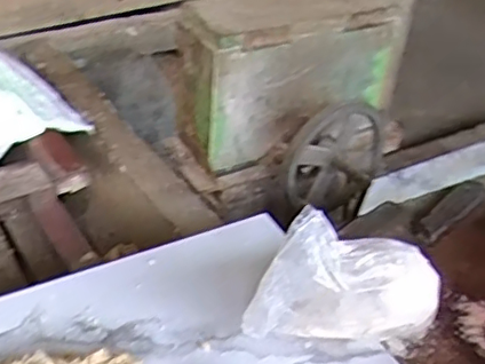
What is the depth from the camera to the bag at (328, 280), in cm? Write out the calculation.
Edge pixels: (247, 307), (438, 307)
Physical size parallel to the image plane ≈ 16.0 cm
Apparent size = 438 − 247 = 191 px
Focal length ≈ 680 px
Distance from the camera = focal length × physical size ÷ apparent size = 680 × 16.0 ÷ 191 = 57.0 cm
